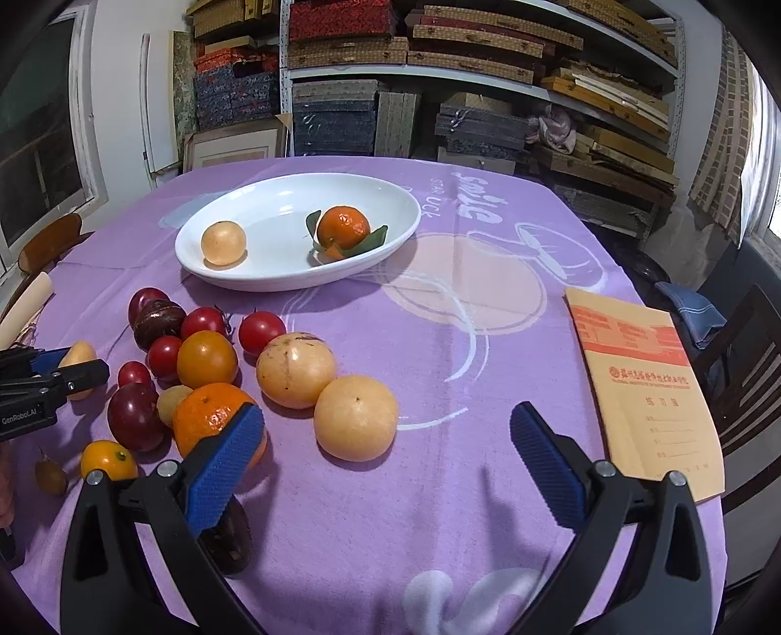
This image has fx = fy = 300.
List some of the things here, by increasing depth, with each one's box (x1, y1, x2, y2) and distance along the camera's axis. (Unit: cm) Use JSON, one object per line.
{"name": "round yellow fruit", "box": [157, 385, 193, 427], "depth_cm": 12.9}
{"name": "round yellow fruit", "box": [314, 375, 398, 462], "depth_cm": 13.2}
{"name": "red cherry tomato", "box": [117, 361, 154, 388], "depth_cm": 14.3}
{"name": "round yellow fruit", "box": [256, 332, 337, 409], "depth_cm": 14.7}
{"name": "red cherry tomato", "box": [146, 335, 182, 382], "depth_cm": 15.3}
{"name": "dark brown chestnut", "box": [133, 299, 186, 351], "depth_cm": 16.4}
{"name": "red cherry tomato", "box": [238, 311, 287, 356], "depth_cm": 17.6}
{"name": "red cherry tomato", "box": [180, 307, 228, 339], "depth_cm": 17.6}
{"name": "red cherry tomato", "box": [128, 287, 169, 327], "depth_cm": 17.7}
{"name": "round yellow fruit", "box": [201, 221, 247, 266], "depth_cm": 23.7}
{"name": "white oval plate", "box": [175, 173, 421, 292], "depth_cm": 34.6}
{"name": "framed picture", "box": [183, 117, 288, 172], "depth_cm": 112.0}

